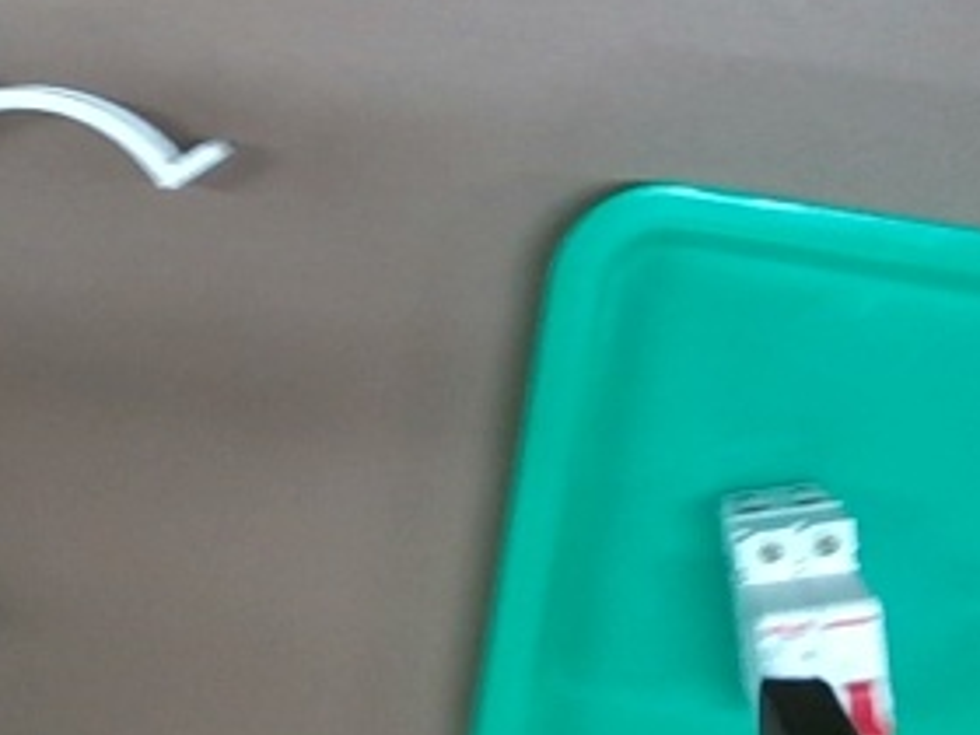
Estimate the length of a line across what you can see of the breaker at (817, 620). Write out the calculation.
Physical size: about 4.2 cm
Edge pixels: (741, 632), (883, 611)
Apparent size = sqrt((883 - 741)^2 + (632 - 611)^2) = 144 px
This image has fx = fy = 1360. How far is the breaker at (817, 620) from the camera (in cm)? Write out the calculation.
Distance = focal length * physical size / apparent size = 1360 * 4.2 / 144 = 39.7 cm
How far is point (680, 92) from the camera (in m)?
0.440
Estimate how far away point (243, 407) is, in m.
0.463
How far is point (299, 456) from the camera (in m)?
0.465
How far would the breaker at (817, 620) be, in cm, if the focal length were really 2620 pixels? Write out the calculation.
Distance = focal length * physical size / apparent size = 2620 * 4.2 / 144 = 76.4 cm
